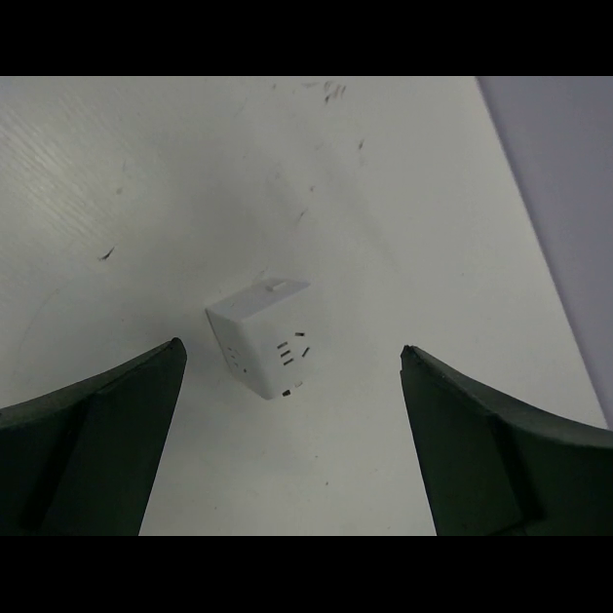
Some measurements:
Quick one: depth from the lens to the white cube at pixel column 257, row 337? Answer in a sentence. That's 9.2 inches.
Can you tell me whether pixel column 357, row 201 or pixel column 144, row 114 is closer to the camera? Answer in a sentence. Pixel column 144, row 114 is in front.
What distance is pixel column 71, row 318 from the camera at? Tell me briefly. Roughly 9.0 inches.
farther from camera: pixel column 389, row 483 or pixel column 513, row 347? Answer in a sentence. Pixel column 513, row 347 is further away.
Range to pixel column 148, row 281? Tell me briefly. 9.8 inches, roughly.
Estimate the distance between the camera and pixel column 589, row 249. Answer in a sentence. Its depth is about 19.2 inches.
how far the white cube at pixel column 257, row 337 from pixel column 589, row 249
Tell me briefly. roughly 18.8 inches
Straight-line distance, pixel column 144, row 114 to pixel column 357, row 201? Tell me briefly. 7.0 inches or so.
